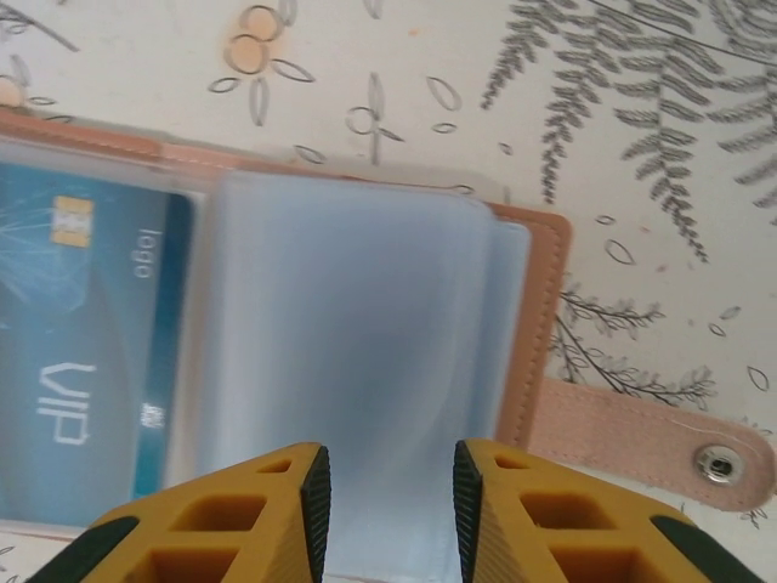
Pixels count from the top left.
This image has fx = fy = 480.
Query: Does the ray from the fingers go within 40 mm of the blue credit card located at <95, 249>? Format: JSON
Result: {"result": false}
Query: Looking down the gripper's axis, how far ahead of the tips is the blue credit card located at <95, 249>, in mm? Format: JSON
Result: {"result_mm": 35}
